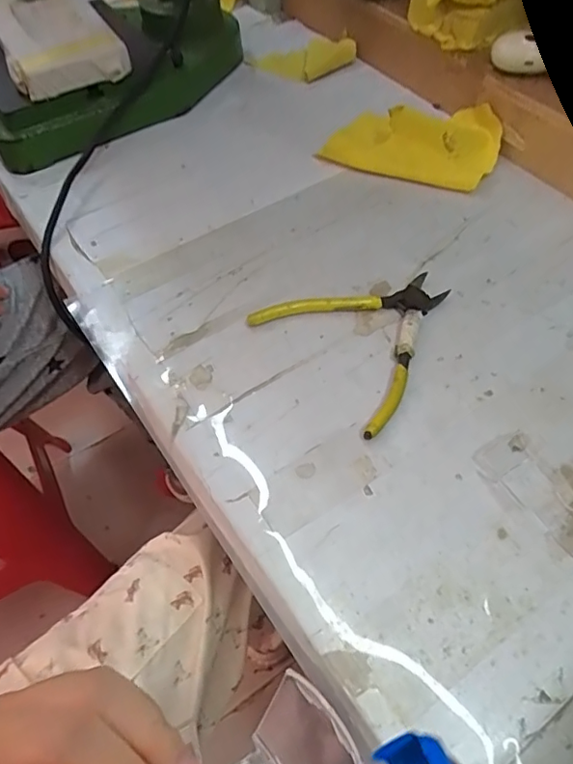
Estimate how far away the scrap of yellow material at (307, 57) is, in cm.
66.0
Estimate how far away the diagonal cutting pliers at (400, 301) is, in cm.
40.8
